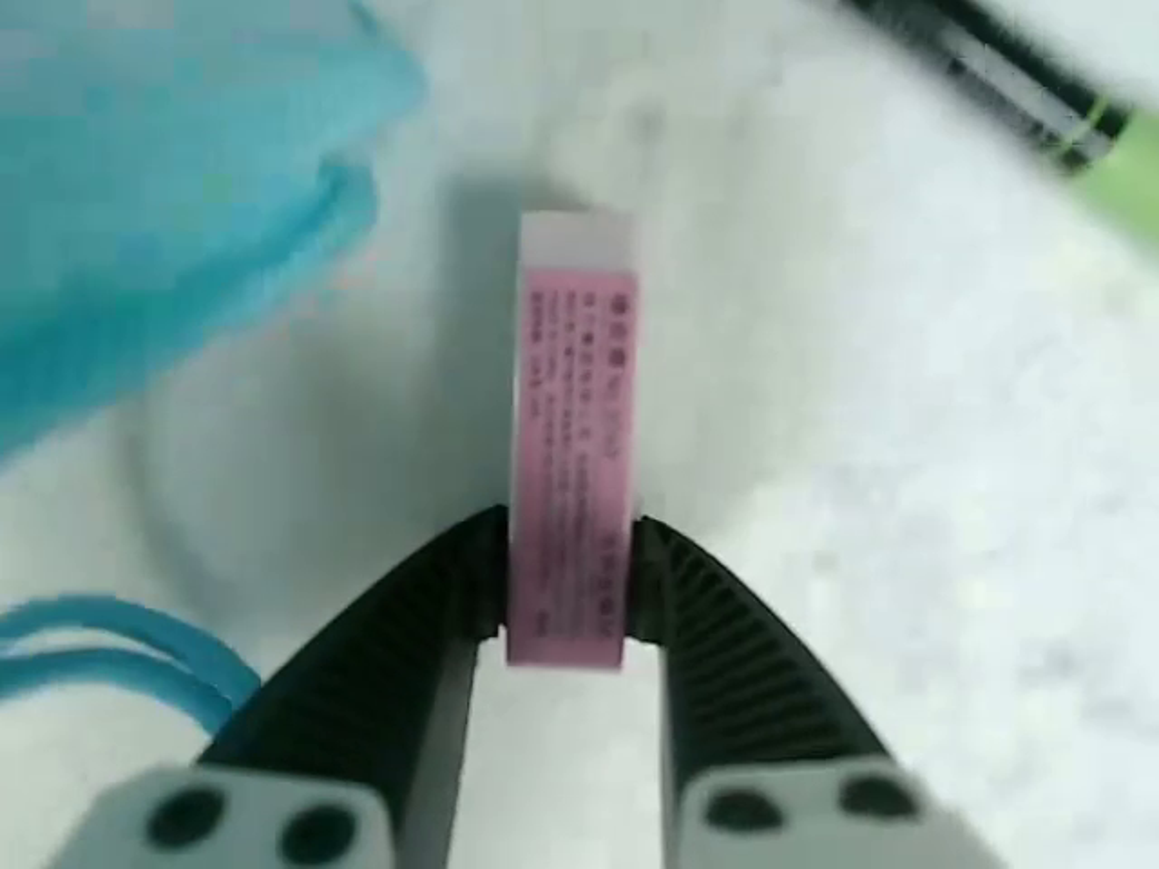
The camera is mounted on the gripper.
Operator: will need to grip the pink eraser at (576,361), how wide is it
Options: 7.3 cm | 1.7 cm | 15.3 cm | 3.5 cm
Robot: 1.7 cm
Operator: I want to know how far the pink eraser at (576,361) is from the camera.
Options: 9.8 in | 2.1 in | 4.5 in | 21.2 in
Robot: 4.5 in
